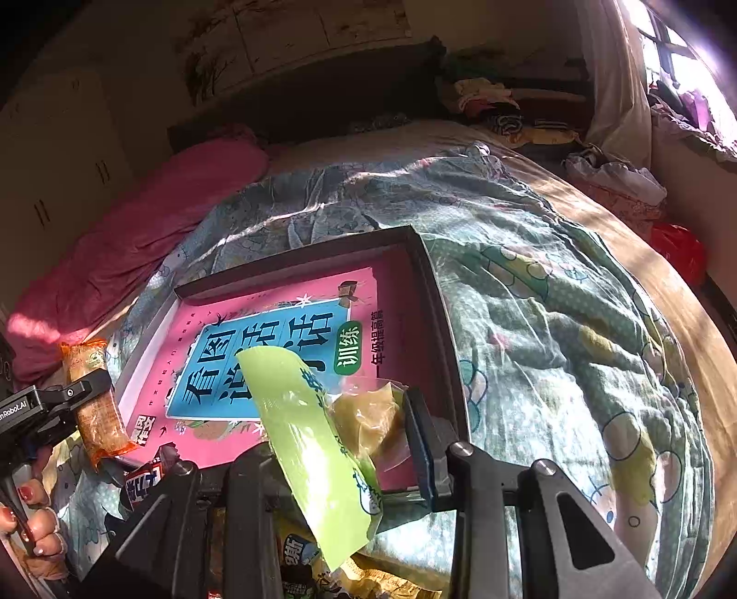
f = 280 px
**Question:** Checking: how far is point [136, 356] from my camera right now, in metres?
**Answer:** About 0.232 m.

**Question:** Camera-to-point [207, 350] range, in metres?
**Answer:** About 0.246 m.

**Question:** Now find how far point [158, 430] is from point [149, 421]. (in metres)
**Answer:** About 0.022 m.

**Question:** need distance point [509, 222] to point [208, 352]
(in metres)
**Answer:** About 0.363 m.

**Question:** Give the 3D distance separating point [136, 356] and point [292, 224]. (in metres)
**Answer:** About 0.299 m.

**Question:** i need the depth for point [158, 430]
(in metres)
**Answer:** About 0.185 m.

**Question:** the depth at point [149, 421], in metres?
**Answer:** About 0.194 m.

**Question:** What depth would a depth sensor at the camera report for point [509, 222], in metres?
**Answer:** About 0.295 m.

